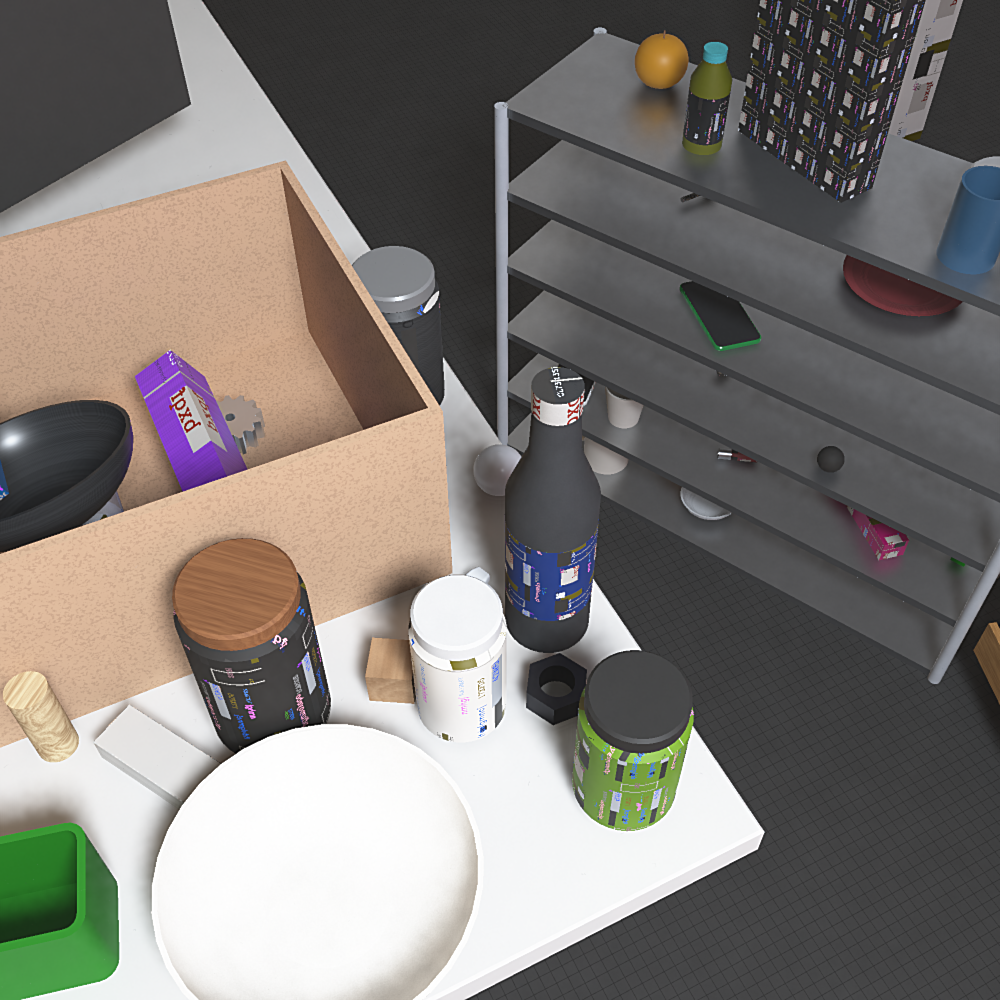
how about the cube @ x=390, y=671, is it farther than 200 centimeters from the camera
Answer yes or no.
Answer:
no
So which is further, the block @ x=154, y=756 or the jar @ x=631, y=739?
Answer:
the block
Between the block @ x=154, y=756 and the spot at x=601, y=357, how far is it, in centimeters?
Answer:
130.0 centimeters
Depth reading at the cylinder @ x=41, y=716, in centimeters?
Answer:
72.2 centimeters
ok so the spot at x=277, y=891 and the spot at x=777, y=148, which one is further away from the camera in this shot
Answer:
the spot at x=777, y=148
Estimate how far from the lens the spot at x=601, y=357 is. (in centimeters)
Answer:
191.7 centimeters
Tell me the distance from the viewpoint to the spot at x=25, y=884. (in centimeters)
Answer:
69.4 centimeters
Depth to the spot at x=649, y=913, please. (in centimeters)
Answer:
162.3 centimeters
